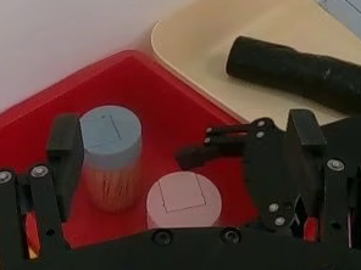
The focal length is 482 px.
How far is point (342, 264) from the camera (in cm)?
11.0
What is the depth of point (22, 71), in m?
0.390
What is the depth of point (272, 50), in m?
0.517
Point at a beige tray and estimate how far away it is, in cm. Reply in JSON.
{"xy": [197, 31], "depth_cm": 53.3}
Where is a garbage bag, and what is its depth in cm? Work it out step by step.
Position in the image: (306, 67)
Endpoints: (301, 95), (314, 53)
Span in the image = sqrt((314 - 301)^2 + (95 - 53)^2) = 44 px
Physical span: about 4.7 cm
Distance from the camera = focal length * physical span / span in the image = 482 * 4.7 / 44 = 51.5 cm
